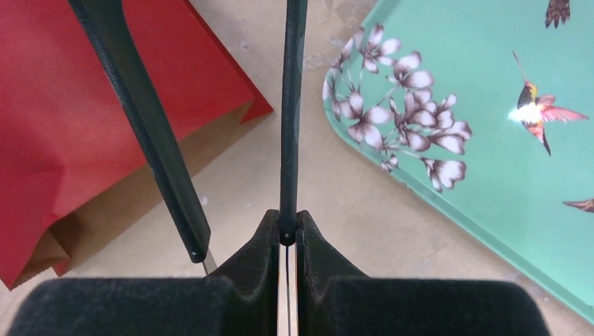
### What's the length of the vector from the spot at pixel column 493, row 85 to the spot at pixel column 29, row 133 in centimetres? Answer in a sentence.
The segment joining the spot at pixel column 493, row 85 and the spot at pixel column 29, row 133 has a length of 32.6 cm.

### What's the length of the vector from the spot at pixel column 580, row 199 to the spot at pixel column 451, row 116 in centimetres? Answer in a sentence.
The segment joining the spot at pixel column 580, row 199 and the spot at pixel column 451, row 116 has a length of 11.6 cm.

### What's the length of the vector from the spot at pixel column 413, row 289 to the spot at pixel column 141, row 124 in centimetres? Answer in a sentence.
The segment joining the spot at pixel column 413, row 289 and the spot at pixel column 141, row 124 has a length of 9.8 cm.

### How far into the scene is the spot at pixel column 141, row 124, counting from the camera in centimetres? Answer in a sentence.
The depth of the spot at pixel column 141, row 124 is 10.7 cm.

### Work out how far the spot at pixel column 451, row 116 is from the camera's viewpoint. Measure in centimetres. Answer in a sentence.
The spot at pixel column 451, row 116 sits 27.6 cm from the camera.

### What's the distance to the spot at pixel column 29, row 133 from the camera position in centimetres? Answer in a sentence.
The spot at pixel column 29, row 133 lies at roughly 20.2 cm from the camera.

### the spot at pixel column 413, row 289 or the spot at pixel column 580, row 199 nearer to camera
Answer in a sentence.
Comparing the spot at pixel column 413, row 289 and the spot at pixel column 580, row 199, the smaller distance from the camera belongs to the spot at pixel column 413, row 289.

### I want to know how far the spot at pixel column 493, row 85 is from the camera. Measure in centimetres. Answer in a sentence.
Seen from the camera, the spot at pixel column 493, row 85 lies at a depth of 27.4 cm.

